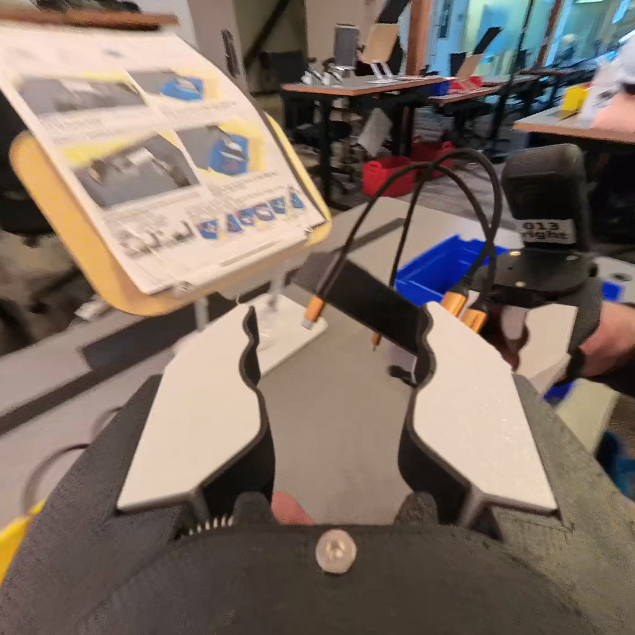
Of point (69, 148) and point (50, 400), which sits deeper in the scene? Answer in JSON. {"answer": "point (50, 400)"}
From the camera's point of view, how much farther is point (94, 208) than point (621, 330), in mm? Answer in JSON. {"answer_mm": 149}
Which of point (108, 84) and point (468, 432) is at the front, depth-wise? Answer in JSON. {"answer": "point (468, 432)"}
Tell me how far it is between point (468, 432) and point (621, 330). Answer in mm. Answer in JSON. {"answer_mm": 261}
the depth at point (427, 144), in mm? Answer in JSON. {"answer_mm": 3384}
